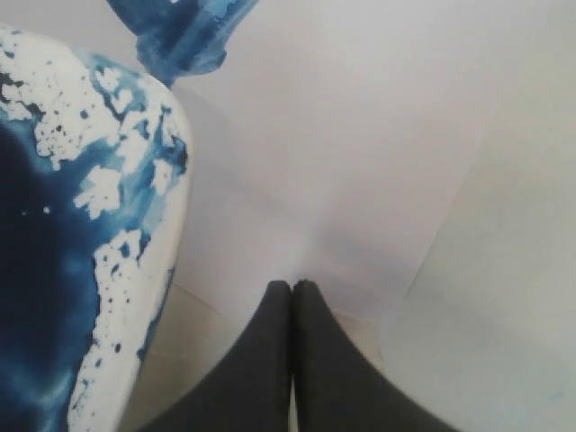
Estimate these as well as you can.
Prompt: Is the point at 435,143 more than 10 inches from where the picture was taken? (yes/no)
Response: no

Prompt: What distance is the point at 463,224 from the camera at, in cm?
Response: Estimated at 14.1 centimeters.

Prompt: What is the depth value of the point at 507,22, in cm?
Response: About 17.7 centimeters.

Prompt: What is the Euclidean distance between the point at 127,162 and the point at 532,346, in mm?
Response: ~126 millimeters

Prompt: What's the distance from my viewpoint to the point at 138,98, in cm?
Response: 12.6 centimeters or so.

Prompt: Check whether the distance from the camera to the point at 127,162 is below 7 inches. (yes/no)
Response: yes

